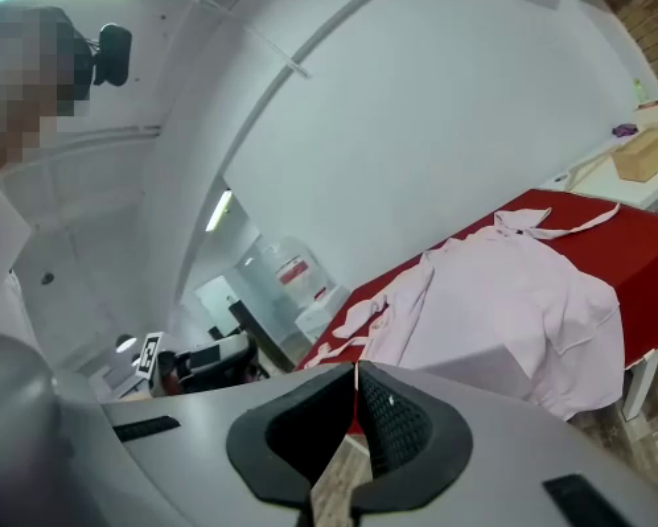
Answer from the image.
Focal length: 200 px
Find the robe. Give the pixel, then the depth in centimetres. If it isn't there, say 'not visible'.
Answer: <505, 307>, 30 cm
